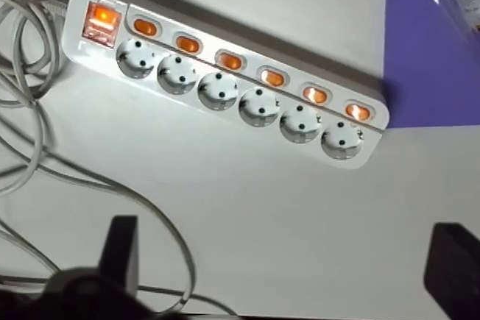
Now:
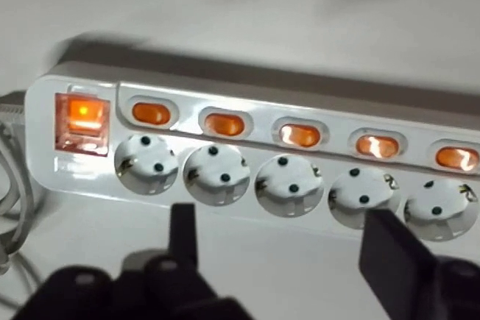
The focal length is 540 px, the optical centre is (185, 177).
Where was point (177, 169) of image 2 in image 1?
[154, 66]
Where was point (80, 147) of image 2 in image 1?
[97, 38]
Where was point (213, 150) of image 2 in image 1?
[178, 59]
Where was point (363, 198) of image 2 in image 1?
[261, 110]
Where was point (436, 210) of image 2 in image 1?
[301, 126]
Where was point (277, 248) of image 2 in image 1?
[206, 133]
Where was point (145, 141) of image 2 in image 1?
[137, 44]
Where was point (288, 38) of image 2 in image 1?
[238, 0]
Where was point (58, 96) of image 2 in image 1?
[90, 3]
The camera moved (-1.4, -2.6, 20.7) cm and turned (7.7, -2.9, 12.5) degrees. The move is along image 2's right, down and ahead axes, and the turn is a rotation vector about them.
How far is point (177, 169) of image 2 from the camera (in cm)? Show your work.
Match in image 1: (154, 66)
Lens distortion: small
Corrected for the turn = (154, 66) rotated by (-7.7, 2.9, -12.5) degrees = (166, 146)
Shift in y = 146 − 169 = -23 px
Pixels from centre = 146 − 177 = -31 px
Depth = (focal length × move down − pixels from centre × move ahead) ÷ shift = (540 × (-2.6) − (-31) × 20.7) ÷ (-23) = (-1404 − (-641.7)) ÷ (-23) = -762.3 ÷ (-23) = 33.1 cm
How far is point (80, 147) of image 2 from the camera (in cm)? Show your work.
Match in image 1: (97, 38)
Lens distortion: small
Corrected for the turn = (97, 38) rotated by (-7.7, 2.9, -12.5) degrees = (107, 132)
Shift in x = 107 − 80 = 27 px
Pixels from centre = 107 − 185 = -78 px
Depth = (focal length × move right − pixels from centre × move ahead) ÷ shift = (540 × (-1.4) − (-78) × 20.7) ÷ 27 = (-756 − (-1614.6)) ÷ 27 = 858.6 ÷ 27 = 31.8 cm
